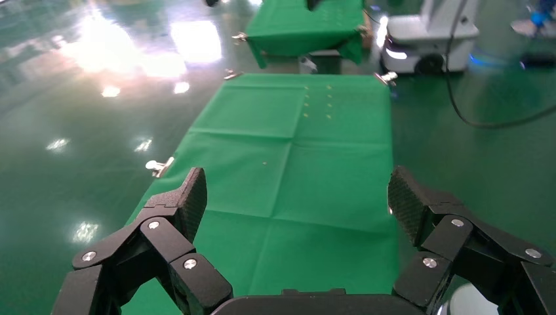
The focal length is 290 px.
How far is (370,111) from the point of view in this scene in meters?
0.854

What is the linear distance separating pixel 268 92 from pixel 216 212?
1.563 ft

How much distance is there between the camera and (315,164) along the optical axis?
0.718m

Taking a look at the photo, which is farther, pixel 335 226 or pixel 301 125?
pixel 301 125

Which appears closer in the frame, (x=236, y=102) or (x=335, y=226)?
(x=335, y=226)

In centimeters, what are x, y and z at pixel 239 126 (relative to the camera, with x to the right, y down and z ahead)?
(-11.3, -9.8, 82.3)

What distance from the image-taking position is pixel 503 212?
67.7 cm

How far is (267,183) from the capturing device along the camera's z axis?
68.1cm

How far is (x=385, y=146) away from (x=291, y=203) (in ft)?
1.011

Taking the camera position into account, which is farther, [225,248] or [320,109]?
[320,109]

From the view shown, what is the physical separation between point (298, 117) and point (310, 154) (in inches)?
6.03

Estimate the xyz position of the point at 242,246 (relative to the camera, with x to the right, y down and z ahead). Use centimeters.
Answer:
(-7.2, 17.2, 57.3)

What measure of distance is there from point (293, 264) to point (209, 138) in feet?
1.390

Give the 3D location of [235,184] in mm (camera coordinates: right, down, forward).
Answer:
(-104, 55, 683)

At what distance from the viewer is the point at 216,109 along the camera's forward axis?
2.917 feet

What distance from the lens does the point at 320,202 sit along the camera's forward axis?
64.0 centimetres

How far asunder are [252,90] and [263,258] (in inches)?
23.03

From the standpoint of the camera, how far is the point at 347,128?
806mm

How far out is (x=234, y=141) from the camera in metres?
0.784

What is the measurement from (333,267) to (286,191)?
200 mm

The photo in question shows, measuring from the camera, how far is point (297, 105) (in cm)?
88.6
